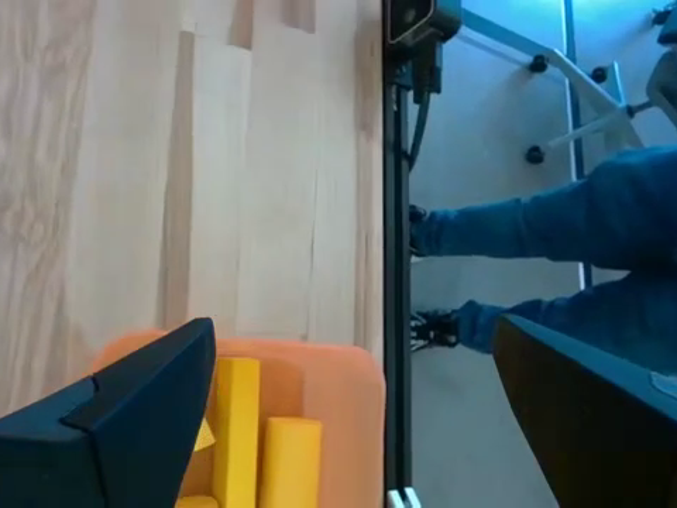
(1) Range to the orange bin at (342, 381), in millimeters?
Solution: 282mm
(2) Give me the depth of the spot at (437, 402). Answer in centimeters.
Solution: 119.5cm
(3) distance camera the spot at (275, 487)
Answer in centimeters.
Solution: 23.6cm
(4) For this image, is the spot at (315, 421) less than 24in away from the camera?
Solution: yep
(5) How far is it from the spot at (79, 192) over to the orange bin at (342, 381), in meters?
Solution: 0.182m
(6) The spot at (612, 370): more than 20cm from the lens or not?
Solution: nope
